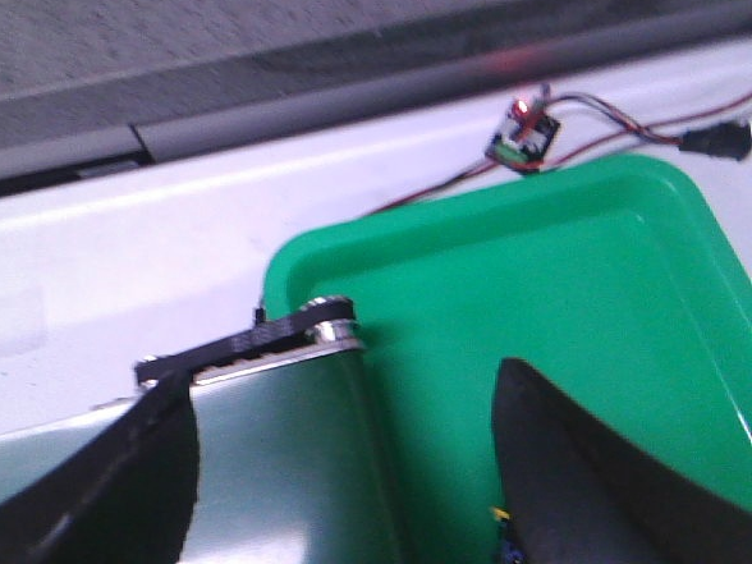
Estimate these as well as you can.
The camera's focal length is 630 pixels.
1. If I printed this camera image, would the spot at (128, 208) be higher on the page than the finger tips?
Yes.
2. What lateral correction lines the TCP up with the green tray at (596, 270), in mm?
My estimate is 146 millimeters to the right.
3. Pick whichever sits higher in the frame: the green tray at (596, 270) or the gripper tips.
In the frame, the green tray at (596, 270) appears higher than the gripper tips.
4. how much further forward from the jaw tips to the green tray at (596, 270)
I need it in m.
Looks like 0.245 meters.
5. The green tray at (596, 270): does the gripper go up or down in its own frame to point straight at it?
The gripper should go down.
